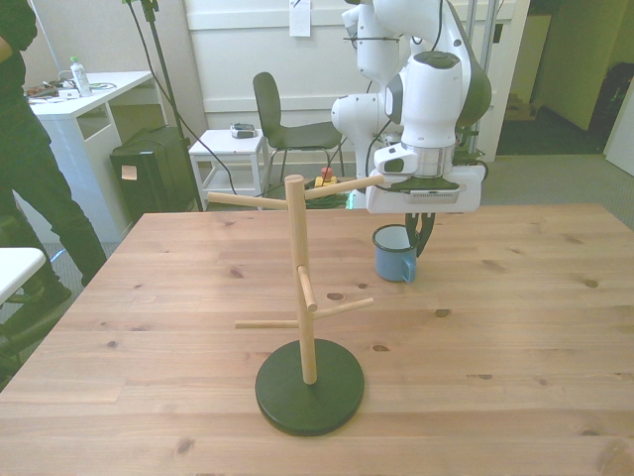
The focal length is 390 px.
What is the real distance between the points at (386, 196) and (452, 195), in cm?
11.2
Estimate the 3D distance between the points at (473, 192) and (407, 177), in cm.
12.0
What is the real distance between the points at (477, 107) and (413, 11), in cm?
22.5
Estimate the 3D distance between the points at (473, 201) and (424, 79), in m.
0.230
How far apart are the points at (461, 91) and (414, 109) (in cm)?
7.2
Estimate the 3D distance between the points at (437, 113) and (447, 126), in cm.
2.9
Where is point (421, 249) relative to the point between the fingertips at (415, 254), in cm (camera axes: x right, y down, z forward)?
0.7, -1.0, -1.8
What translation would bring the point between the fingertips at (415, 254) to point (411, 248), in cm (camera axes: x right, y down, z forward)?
-1.2, -1.2, -1.9
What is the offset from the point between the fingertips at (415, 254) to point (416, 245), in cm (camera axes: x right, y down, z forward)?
-0.4, -1.8, -2.2
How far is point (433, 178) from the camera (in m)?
0.645
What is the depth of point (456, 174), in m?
0.651
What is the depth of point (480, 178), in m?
0.655
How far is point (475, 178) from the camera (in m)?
0.654
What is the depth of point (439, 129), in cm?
59.4
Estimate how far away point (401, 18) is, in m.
0.732
